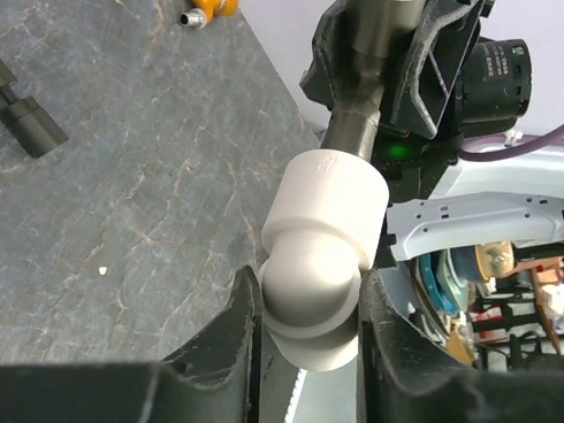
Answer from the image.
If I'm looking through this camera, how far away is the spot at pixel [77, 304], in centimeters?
36.1 centimeters.
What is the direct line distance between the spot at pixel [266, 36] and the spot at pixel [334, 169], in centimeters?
64.7 centimeters.
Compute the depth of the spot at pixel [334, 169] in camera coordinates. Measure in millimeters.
139 millimeters.
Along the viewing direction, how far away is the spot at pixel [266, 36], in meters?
0.726 meters.
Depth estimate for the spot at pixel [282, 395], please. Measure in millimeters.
514 millimeters.
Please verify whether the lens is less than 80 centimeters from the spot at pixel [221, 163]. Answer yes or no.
Yes.
